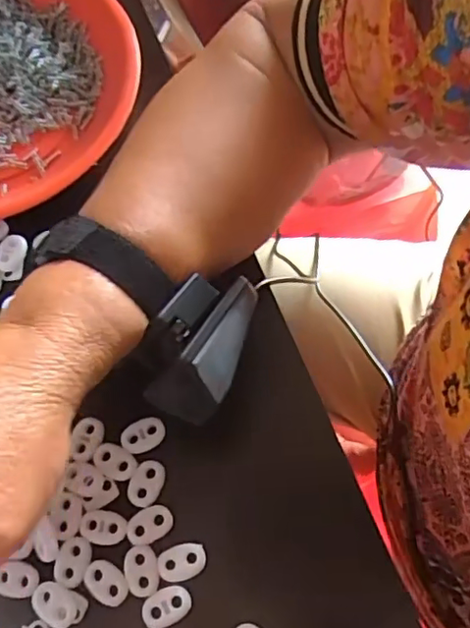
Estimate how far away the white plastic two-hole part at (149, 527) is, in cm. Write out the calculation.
Opposite edges: (128, 525), (173, 525)
True size ≈ 2.1 cm
Size in the image = 173 − 128 = 45 px
Focal length ≈ 590 px
Distance from the camera = focal length × true size ÷ size in the image = 590 × 2.1 ÷ 45 = 27.5 cm
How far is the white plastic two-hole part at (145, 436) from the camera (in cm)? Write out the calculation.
Opposite edges: (122, 447), (164, 425)
True size ≈ 2.4 cm
Size in the image = √((164 − 122)² + (447 − 425)²) = 47 px
Distance from the camera = focal length × true size ÷ size in the image = 590 × 2.4 ÷ 47 = 30.1 cm
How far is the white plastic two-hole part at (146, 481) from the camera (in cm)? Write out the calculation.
Opposite edges: (156, 460), (136, 507)
True size ≈ 2.4 cm
Size in the image = √((156 − 136)² + (507 − 460)²) = 51 px
Distance from the camera = focal length × true size ÷ size in the image = 590 × 2.4 ÷ 51 = 27.8 cm
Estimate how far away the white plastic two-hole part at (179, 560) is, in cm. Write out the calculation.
Opposite edges: (157, 562), (206, 562)
True size ≈ 2.3 cm
Size in the image = 206 − 157 = 49 px
Distance from the camera = focal length × true size ÷ size in the image = 590 × 2.3 ÷ 49 = 27.7 cm
